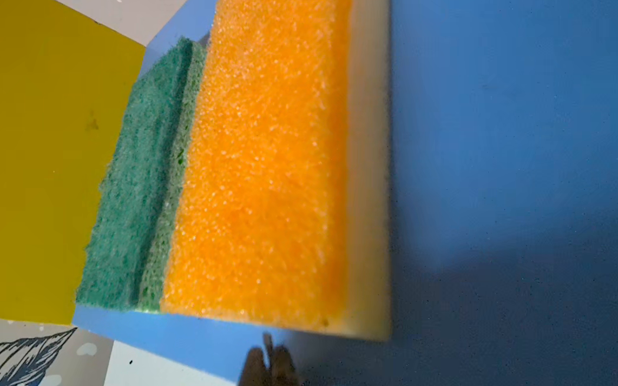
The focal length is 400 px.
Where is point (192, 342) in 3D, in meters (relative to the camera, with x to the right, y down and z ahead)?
(-0.042, 0.049, 0.146)

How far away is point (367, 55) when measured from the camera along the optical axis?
97mm

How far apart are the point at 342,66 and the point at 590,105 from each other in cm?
4.6

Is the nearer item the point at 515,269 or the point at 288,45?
the point at 515,269

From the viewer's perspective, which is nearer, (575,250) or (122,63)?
(575,250)

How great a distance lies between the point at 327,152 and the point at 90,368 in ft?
2.135

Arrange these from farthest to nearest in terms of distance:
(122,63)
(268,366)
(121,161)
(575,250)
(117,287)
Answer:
1. (122,63)
2. (121,161)
3. (117,287)
4. (268,366)
5. (575,250)

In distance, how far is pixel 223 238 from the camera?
0.346 ft

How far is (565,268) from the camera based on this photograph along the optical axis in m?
0.068

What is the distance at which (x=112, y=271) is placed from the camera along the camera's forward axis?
165 millimetres

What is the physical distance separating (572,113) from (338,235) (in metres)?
0.045

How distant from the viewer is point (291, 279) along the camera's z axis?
84 millimetres

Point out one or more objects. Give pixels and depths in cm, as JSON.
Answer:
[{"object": "orange sponge", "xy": [275, 135], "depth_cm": 9.9}]

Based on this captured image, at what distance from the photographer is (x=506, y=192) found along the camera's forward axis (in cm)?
7.6

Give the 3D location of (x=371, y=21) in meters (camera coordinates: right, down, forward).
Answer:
(0.016, -0.042, 0.100)

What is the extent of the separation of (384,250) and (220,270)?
4.2 cm

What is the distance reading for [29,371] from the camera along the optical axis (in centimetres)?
53.7

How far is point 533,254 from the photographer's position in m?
0.071
